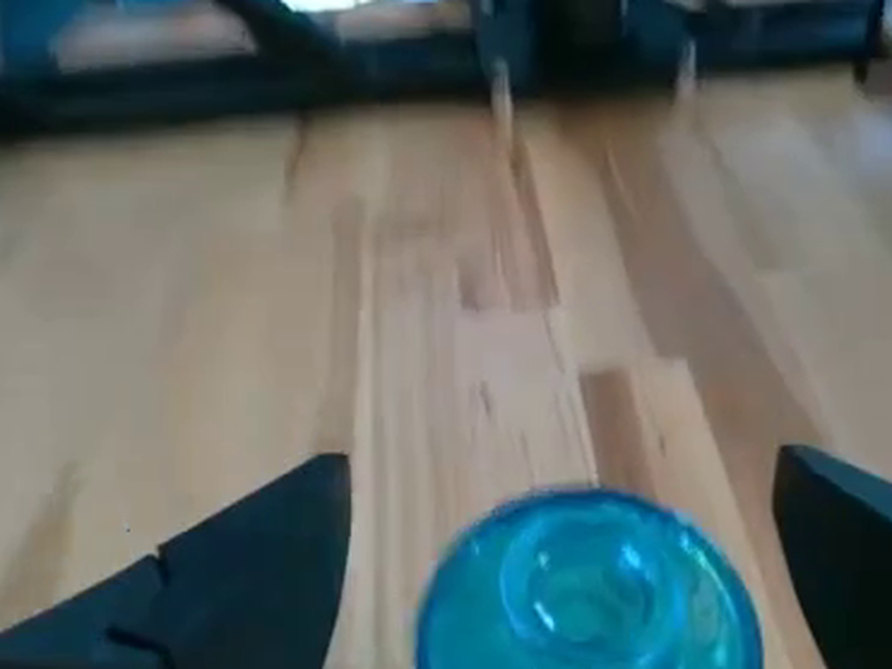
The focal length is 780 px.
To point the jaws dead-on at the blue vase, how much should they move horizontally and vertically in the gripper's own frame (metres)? 0.008m to the right, 0.048m down
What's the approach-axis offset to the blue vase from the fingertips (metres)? 0.018m
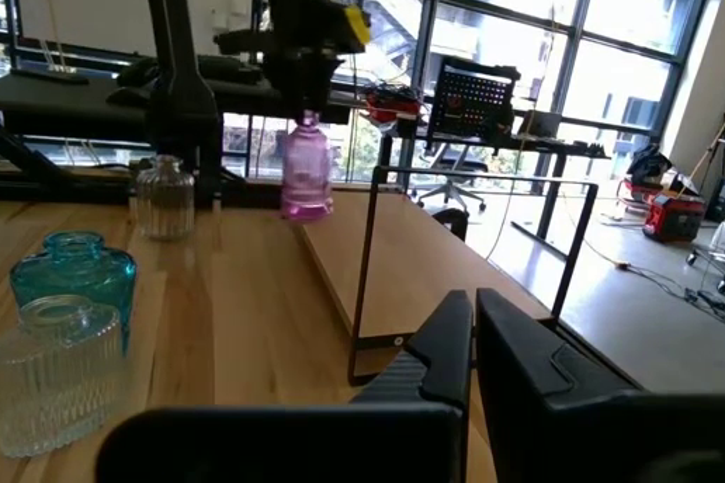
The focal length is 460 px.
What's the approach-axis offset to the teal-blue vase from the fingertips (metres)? 0.183m
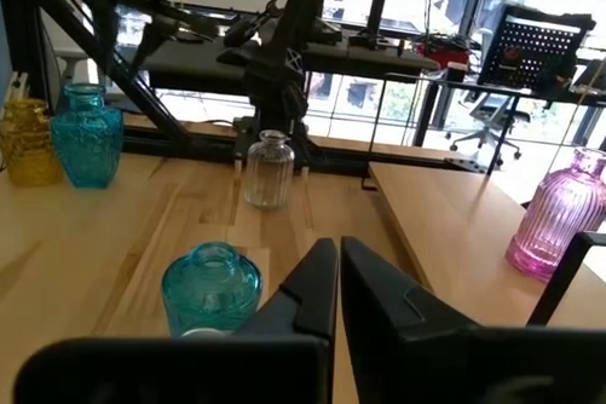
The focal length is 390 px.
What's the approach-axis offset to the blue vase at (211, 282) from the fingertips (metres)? 0.131m
